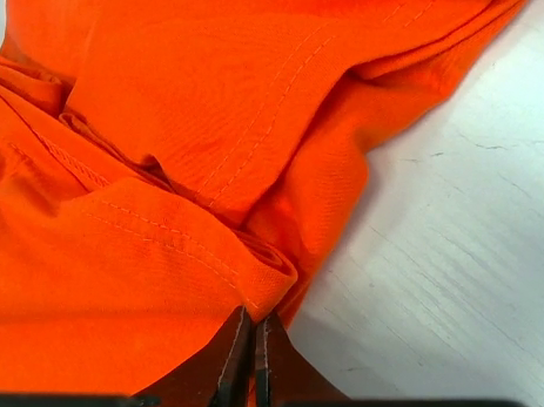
How far away from the viewer does the fabric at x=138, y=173 sit? Answer in a sentence. Measured from the camera, the fabric is 6 inches away.
left or right of the gripper, the fabric? Answer in a sentence. In the photo, the fabric is found to the left of the gripper.
